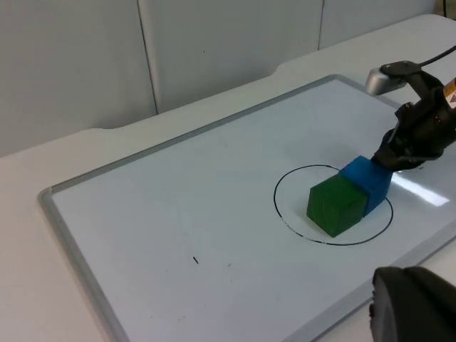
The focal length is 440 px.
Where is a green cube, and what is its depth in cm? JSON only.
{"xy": [336, 206], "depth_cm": 49.8}
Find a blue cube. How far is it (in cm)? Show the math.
Pixel: (366, 174)
Opposite edges: (352, 161), (382, 200)
Size in the image = sqrt((382 - 352)^2 + (200 - 161)^2) = 49 px
Physical size: about 6.4 cm
Depth = focal length * physical size / size in the image = 440 * 6.4 / 49 = 57.5 cm
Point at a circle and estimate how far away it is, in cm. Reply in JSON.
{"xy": [292, 189], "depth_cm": 59.8}
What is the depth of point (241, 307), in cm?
45.9
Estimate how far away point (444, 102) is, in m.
0.464
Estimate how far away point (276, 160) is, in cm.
64.9
